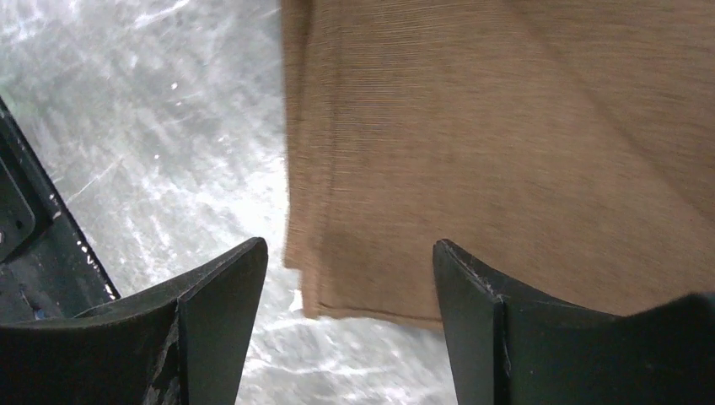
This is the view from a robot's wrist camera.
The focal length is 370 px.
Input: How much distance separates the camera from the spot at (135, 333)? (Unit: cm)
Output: 6.3
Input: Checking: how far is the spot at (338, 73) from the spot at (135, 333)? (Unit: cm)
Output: 14.7
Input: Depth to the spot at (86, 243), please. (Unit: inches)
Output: 9.6
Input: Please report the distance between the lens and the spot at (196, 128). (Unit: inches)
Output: 8.6
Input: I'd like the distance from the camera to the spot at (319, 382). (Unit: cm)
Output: 20.8
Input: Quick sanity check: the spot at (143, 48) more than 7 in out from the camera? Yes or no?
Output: Yes
